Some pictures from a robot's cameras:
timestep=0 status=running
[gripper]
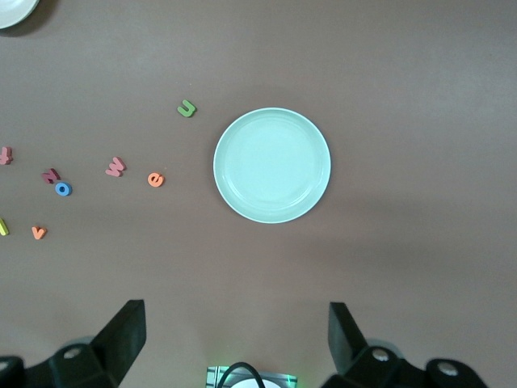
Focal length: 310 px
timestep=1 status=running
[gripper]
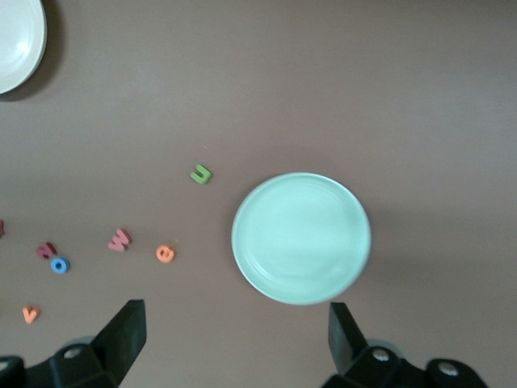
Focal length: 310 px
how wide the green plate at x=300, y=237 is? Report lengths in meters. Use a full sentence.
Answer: The green plate at x=300, y=237 is approximately 0.202 metres in width.
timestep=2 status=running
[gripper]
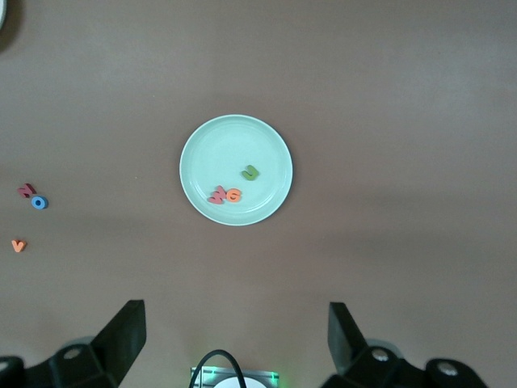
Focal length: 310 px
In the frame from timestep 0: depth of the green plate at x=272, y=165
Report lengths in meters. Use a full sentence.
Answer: The distance between the lens and the green plate at x=272, y=165 is 0.547 metres.
